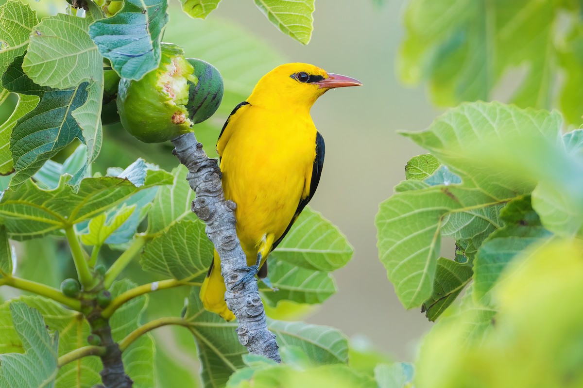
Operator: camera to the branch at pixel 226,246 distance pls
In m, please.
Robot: About 0.607 m.
